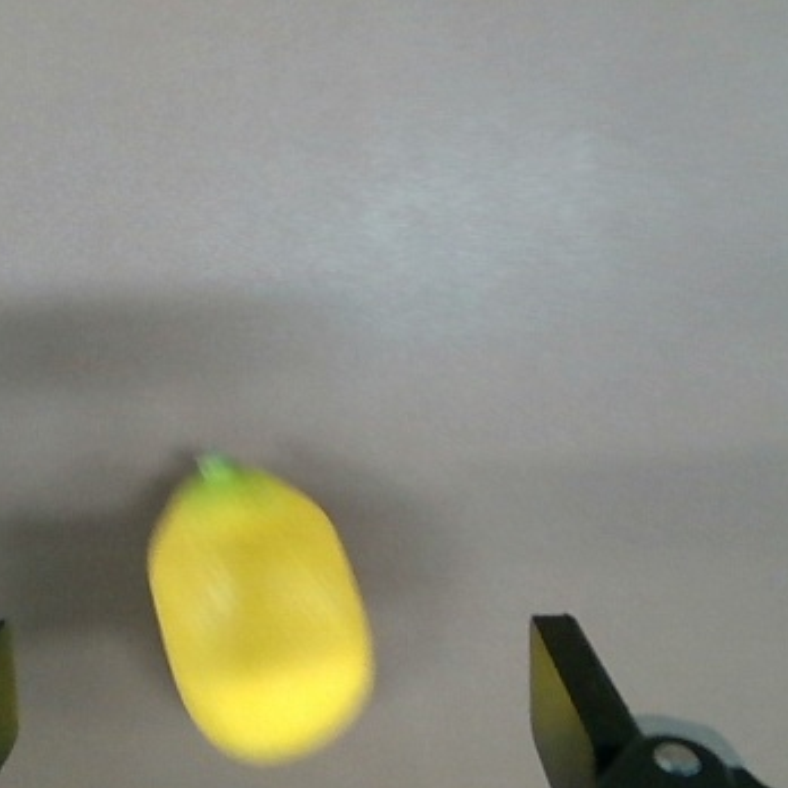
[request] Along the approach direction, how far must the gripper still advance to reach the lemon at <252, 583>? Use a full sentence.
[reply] Projected onto the approach axis, the distance from the fingertips to the lemon at <252, 583> comes to 61mm.
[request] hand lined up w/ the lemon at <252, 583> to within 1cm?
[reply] Nope
